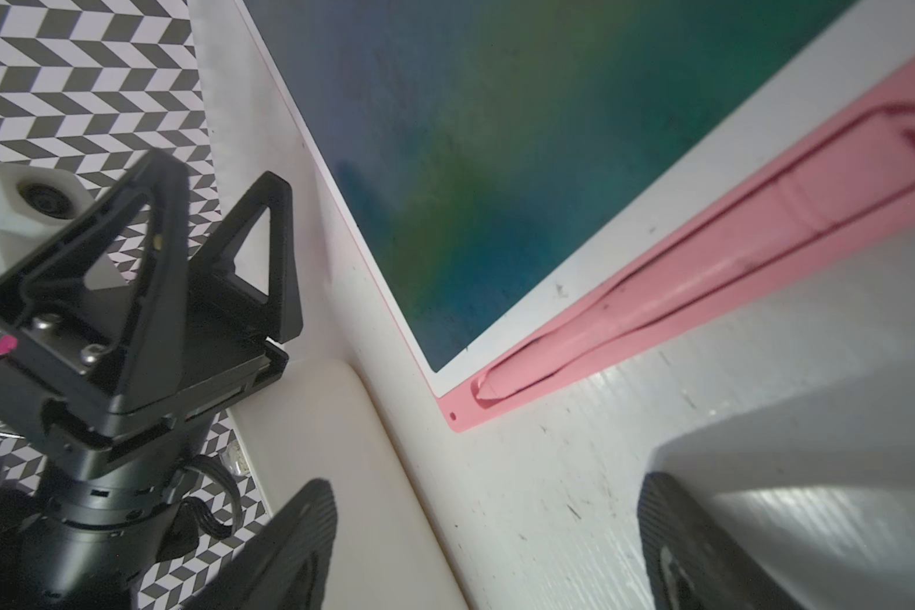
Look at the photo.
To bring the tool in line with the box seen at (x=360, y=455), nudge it left.
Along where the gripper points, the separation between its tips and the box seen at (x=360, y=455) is 9.9 cm.
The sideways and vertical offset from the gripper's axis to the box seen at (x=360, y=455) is 5.3 cm to the left and 11.0 cm down.
